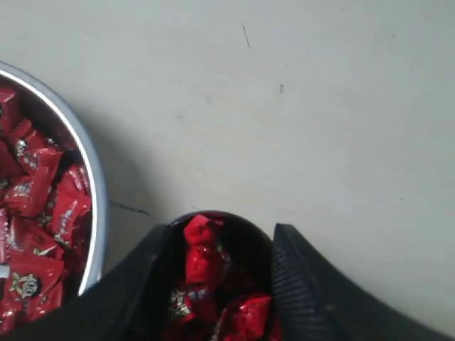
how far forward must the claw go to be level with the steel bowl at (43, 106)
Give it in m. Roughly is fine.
0.11

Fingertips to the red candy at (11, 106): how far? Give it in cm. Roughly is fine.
17

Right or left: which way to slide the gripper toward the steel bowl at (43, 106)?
left

